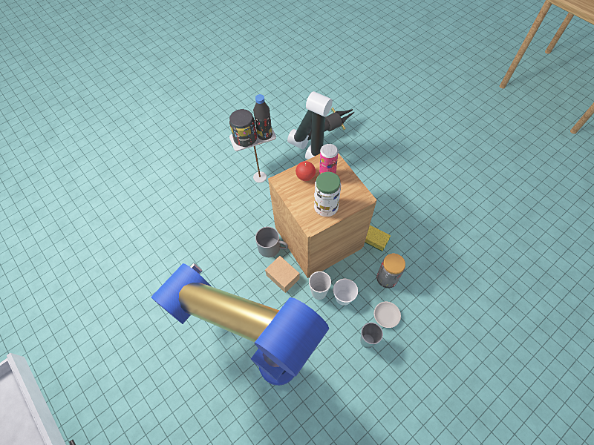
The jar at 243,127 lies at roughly 1.3m from the camera.
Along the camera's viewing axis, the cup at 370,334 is 1.3m out.
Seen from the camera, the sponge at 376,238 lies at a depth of 1.5m.
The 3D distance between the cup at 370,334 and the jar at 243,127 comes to 0.8m.
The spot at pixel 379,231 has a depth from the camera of 1.5m.
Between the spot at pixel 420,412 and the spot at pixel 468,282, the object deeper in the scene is the spot at pixel 468,282.
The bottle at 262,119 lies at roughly 1.4m from the camera.
